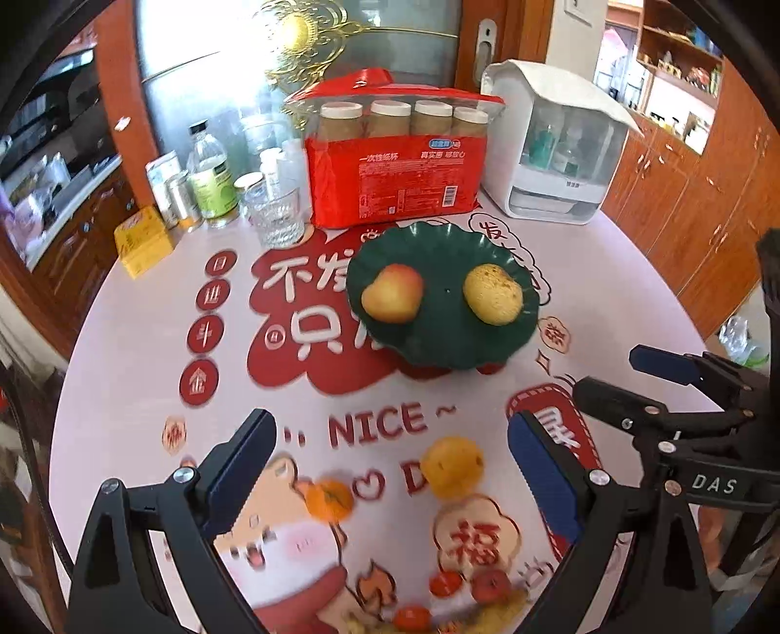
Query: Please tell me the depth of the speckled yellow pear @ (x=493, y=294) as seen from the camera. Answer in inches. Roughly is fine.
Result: About 12in.
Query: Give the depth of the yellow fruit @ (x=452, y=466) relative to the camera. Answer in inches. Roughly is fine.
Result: About 8in.
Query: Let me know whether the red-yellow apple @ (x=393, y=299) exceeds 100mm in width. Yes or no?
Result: No.
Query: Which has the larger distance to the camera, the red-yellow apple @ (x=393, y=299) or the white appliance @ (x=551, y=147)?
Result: The white appliance.
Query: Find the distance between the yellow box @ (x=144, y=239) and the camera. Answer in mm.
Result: About 374mm.
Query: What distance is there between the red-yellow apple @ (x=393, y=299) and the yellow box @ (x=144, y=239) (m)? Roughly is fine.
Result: About 0.45m.
